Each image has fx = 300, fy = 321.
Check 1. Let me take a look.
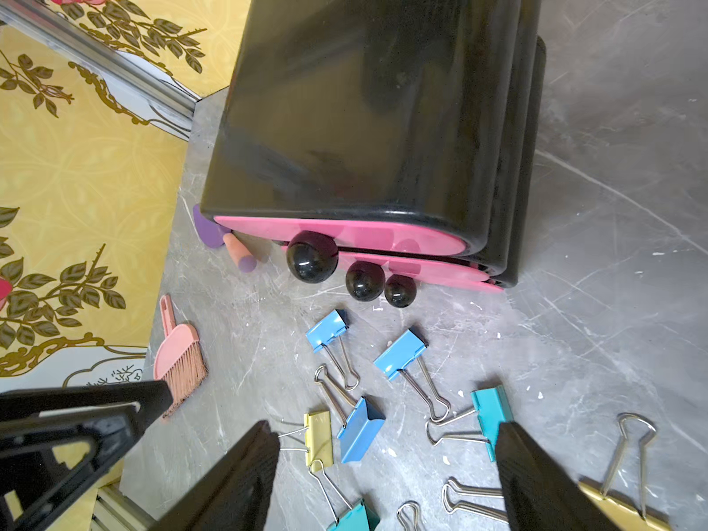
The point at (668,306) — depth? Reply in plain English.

Relative to the camera, the point at (668,306) sits at a depth of 19.3 centimeters.

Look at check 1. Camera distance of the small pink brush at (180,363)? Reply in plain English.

The distance between the lens and the small pink brush at (180,363) is 50.5 centimeters.

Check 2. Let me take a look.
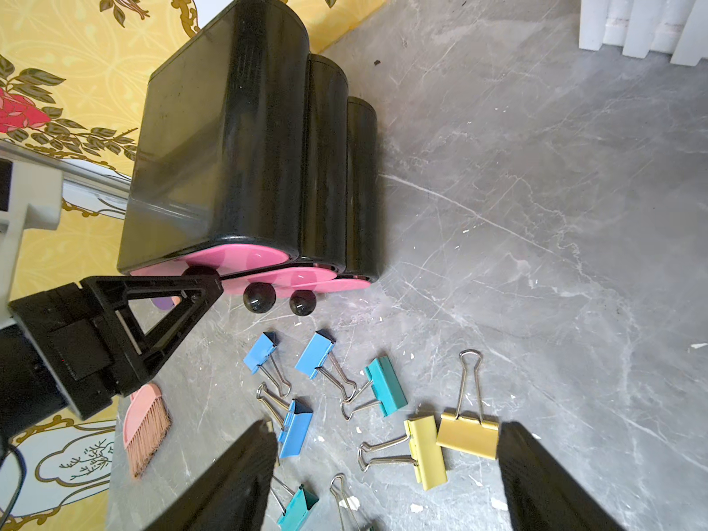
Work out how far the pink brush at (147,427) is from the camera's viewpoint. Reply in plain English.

Measured from the camera, the pink brush at (147,427) is 54.4 centimeters away.

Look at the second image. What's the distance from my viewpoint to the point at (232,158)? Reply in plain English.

The point at (232,158) lies at roughly 22.4 centimeters from the camera.

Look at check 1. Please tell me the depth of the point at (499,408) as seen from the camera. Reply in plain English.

The picture puts the point at (499,408) at a depth of 22.7 centimeters.

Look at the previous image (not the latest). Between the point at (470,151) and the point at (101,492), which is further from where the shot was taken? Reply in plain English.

Of the point at (101,492) and the point at (470,151), the camera is farther from the point at (101,492).

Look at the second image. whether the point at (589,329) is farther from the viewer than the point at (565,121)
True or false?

false

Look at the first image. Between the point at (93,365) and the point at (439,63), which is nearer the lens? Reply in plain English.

Depth-wise, of the point at (439,63) and the point at (93,365), the nearer is the point at (439,63).

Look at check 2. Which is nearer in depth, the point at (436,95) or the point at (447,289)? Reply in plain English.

Of the point at (436,95) and the point at (447,289), the shallower in depth is the point at (447,289).

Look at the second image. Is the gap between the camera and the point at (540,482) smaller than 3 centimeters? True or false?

false

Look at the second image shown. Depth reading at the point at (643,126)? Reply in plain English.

The depth of the point at (643,126) is 22.8 centimeters.

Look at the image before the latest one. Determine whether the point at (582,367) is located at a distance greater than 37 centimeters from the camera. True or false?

false

